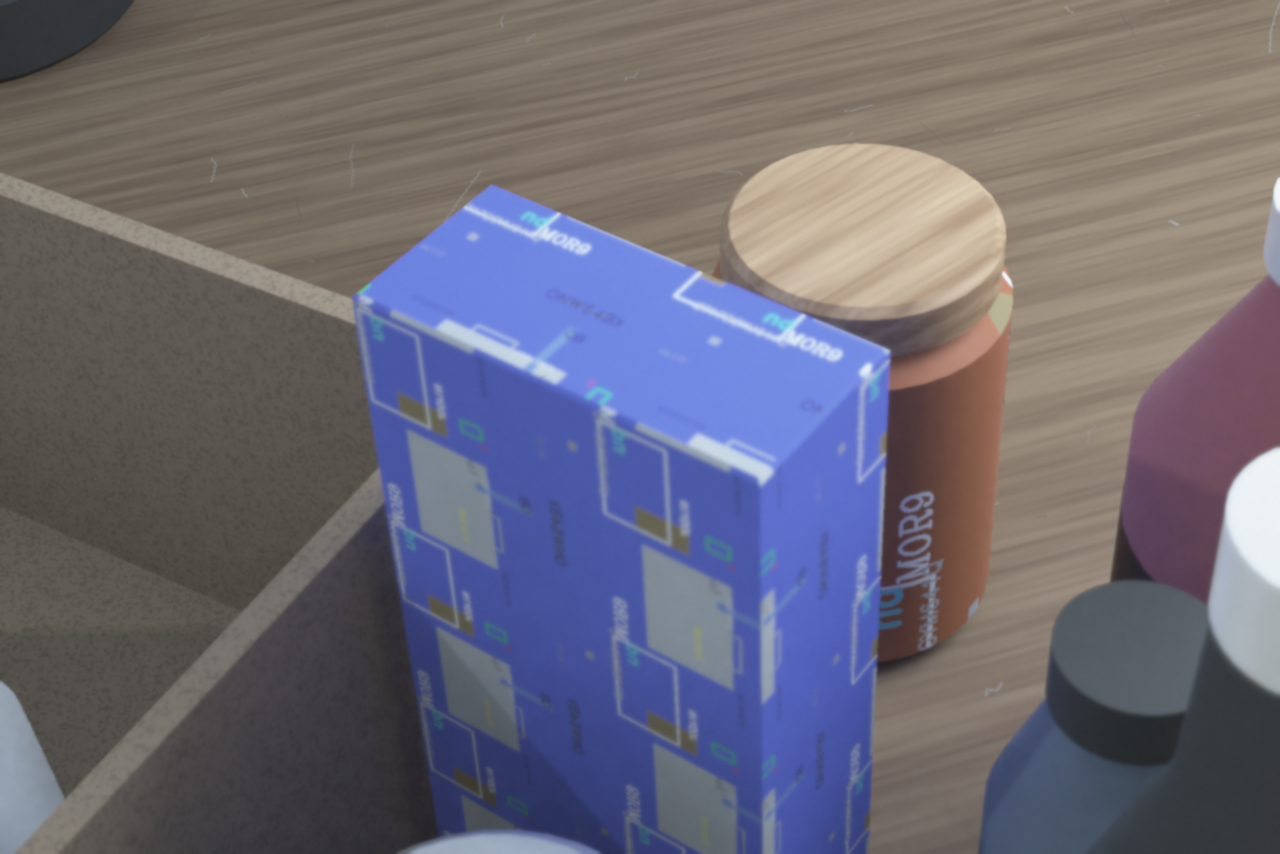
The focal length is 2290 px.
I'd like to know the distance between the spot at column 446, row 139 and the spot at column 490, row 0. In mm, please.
84
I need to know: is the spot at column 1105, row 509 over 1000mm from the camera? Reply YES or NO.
NO
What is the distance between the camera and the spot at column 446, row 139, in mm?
742
